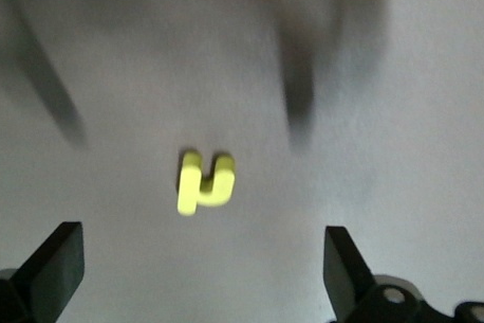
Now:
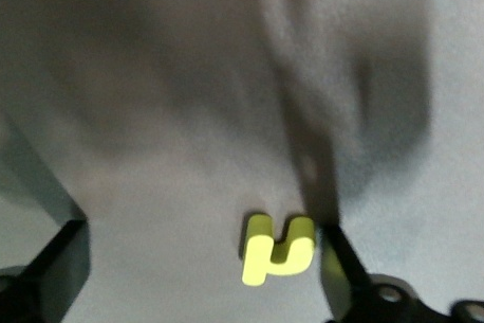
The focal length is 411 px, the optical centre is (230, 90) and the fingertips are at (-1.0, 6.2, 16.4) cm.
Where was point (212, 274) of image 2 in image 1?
[152, 200]
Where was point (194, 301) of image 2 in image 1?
[138, 227]
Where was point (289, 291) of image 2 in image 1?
[215, 222]
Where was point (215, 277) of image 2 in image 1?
[154, 204]
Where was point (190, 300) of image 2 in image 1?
[134, 226]
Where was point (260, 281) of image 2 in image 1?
[192, 210]
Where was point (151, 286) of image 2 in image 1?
[102, 211]
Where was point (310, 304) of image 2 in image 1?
[233, 235]
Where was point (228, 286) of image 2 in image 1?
[165, 214]
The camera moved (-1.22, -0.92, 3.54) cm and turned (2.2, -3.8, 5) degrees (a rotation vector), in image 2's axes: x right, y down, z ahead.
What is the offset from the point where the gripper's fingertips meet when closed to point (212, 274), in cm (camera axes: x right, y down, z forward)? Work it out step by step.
In image 1: (152, 200)
Lens distortion: small
Without the rotation = (152, 200) rotated by (-2.2, 3.8, -5) degrees = (190, 221)
Parallax in y = 221 - 274 = -53 px
Pixels from centre = 221 - 90 = 131 px
Depth = (focal length * move down - pixels from centre * move ahead) / parallax = (411 * (-0.92) - 131 * 3.54) / (-53) = (-378.12 - 463.74) / (-53) = -841.86 / (-53) = 15.9 cm
Right of the camera = (x - centre x) * depth / focal length = (212 - 230) * 15.9 / 411 = -0.7 cm
Down from the camera = (y - centre y) * depth / focal length = (274 - 90) * 15.9 / 411 = 7.1 cm
From the fingertips = (right, down, depth) - fingertips = (-0.7, 7.1, 15.9) - (-1.0, 6.2, 16.4) = (0.3, 0.9, -0.5) cm
Between the fingers? yes
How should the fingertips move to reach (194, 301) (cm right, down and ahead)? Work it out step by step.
In image 1: (138, 227)
Lens distortion: small
Without the rotation = (138, 227) rotated by (-2.2, 3.8, -5) degrees = (178, 249)
Parallax in y = 249 - 301 = -52 px
Pixels from centre = 249 - 90 = 159 px
Depth = (focal length * move down - pixels from centre * move ahead) / parallax = (411 * (-0.92) - 159 * 3.54) / (-52) = (-378.12 - 562.86) / (-52) = -940.98 / (-52) = 18.1 cm
Right of the camera = (x - centre x) * depth / focal length = (194 - 230) * 18.1 / 411 = -1.6 cm
Down from the camera = (y - centre y) * depth / focal length = (301 - 90) * 18.1 / 411 = 9.3 cm
From the fingertips = (right, down, depth) - fingertips = (-1.6, 9.3, 18.1) - (-1.0, 6.2, 16.4) = (-0.6, 3.1, 1.7) cm
Between the fingers? no
